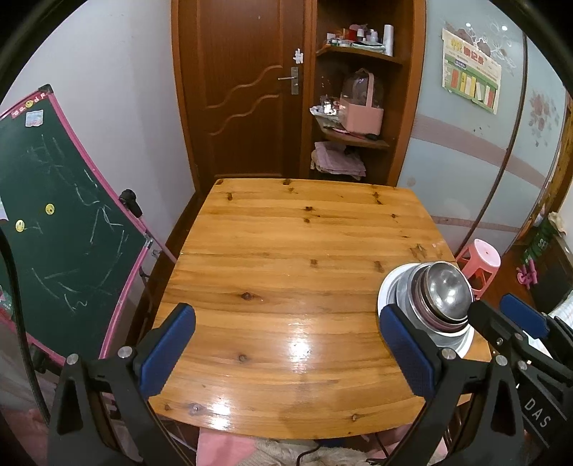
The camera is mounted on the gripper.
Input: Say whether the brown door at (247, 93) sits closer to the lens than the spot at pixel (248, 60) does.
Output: no
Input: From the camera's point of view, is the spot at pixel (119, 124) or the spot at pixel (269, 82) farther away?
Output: It's the spot at pixel (269, 82).
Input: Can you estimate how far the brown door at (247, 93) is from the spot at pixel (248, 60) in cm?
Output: Roughly 24.1 cm.
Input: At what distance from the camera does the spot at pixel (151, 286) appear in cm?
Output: About 108.4 cm.
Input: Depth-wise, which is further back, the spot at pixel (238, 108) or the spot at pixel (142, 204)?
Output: My answer is the spot at pixel (238, 108).
